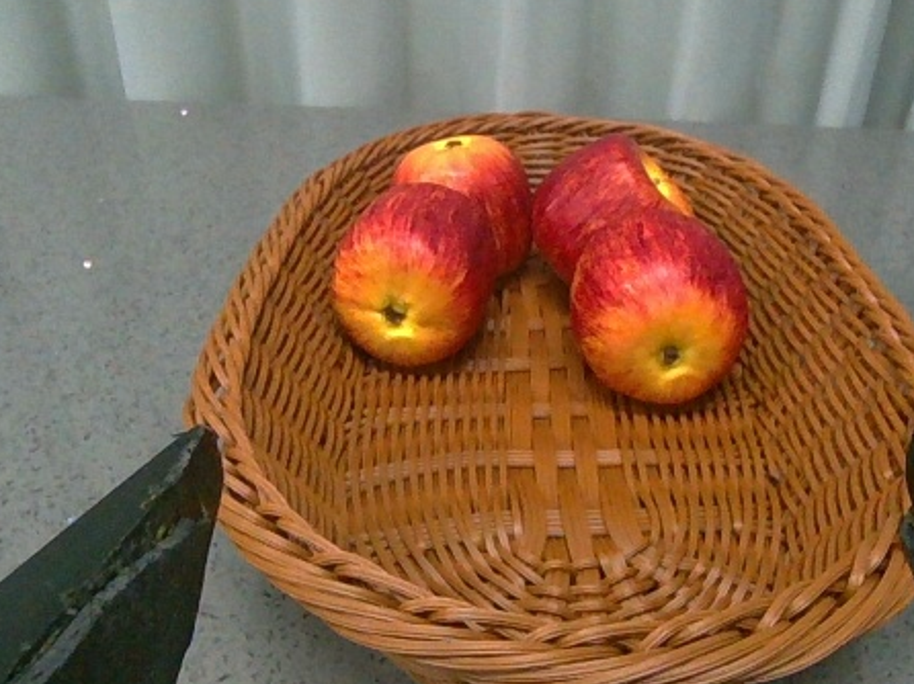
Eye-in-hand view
Counting only the direction the gripper points, the red apple at pixel (x=474, y=164) is ahead of the jaw tips by 26.0 centimetres.
The lateral offset of the red apple at pixel (x=474, y=164) from the gripper fingertips is 0.9 centimetres left.
